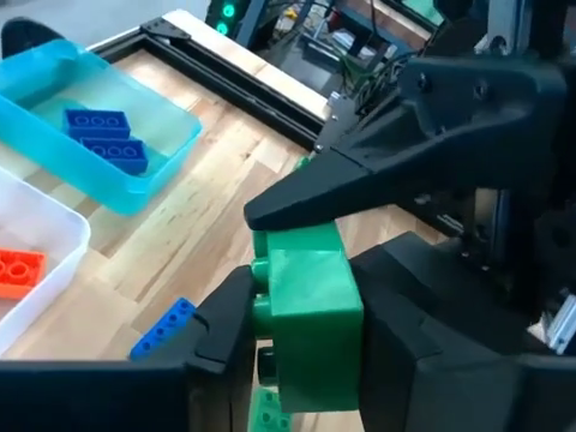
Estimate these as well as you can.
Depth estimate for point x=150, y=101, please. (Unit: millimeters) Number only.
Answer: 427
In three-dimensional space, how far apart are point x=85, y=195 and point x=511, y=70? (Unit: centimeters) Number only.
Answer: 36.7
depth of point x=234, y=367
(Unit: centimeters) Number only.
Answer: 6.1
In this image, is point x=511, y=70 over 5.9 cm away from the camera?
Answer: yes
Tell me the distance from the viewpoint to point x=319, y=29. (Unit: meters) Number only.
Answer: 2.114
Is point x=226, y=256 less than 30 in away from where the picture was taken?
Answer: yes
